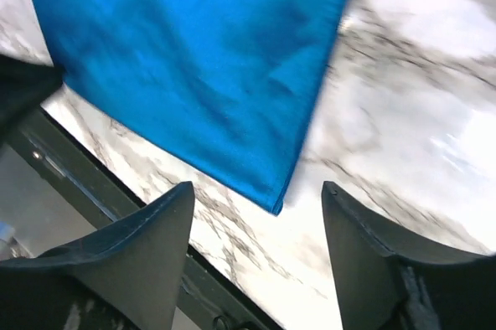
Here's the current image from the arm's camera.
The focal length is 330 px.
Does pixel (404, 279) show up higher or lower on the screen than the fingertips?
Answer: lower
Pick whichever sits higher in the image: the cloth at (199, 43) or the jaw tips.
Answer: the cloth at (199, 43)
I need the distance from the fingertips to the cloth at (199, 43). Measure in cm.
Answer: 10.1
